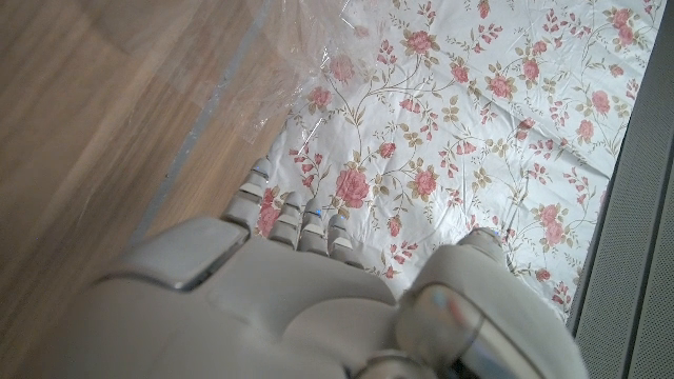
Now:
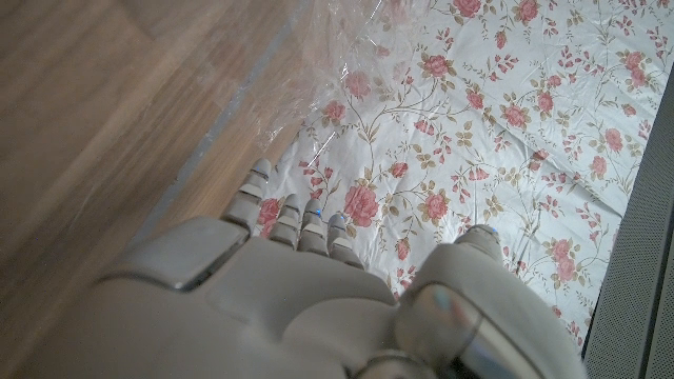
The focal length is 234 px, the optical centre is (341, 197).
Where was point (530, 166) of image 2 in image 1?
[517, 136]
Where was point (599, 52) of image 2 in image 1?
[586, 12]
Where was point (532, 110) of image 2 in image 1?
[517, 79]
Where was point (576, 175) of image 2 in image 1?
[563, 141]
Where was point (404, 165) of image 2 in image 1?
[392, 145]
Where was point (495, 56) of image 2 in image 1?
[478, 26]
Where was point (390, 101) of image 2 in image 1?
[374, 82]
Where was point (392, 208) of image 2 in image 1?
[382, 188]
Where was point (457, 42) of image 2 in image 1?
[439, 16]
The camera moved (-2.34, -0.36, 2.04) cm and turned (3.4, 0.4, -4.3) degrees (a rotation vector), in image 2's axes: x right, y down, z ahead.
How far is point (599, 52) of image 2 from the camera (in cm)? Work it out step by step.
Match in image 1: (586, 12)
Lens distortion: small, but non-square pixels can throw off triangulation
Depth ≈ 68.3 cm
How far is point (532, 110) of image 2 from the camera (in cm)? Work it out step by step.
Match in image 1: (517, 79)
Lens distortion: small, but non-square pixels can throw off triangulation
Depth ≈ 63.4 cm
